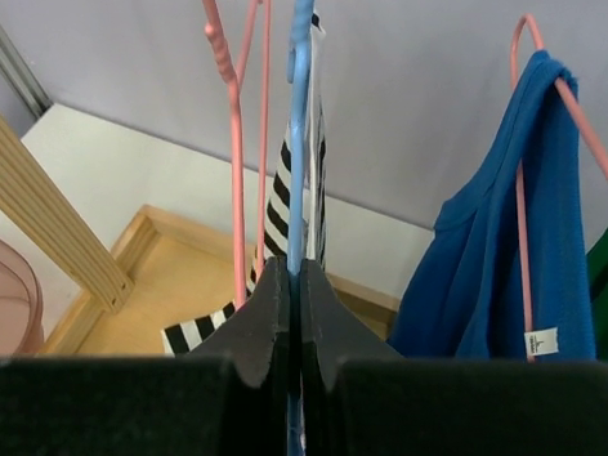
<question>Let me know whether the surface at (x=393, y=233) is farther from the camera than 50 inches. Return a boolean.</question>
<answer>false</answer>
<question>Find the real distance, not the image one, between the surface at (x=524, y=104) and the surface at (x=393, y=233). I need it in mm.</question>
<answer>442 millimeters</answer>
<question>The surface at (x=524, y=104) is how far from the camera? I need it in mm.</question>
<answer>264 millimeters</answer>
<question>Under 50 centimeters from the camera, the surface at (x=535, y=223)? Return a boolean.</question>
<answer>true</answer>
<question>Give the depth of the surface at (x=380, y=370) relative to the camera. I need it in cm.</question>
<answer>3.4 centimeters</answer>
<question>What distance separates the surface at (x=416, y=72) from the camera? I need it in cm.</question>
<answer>48.2 centimeters</answer>
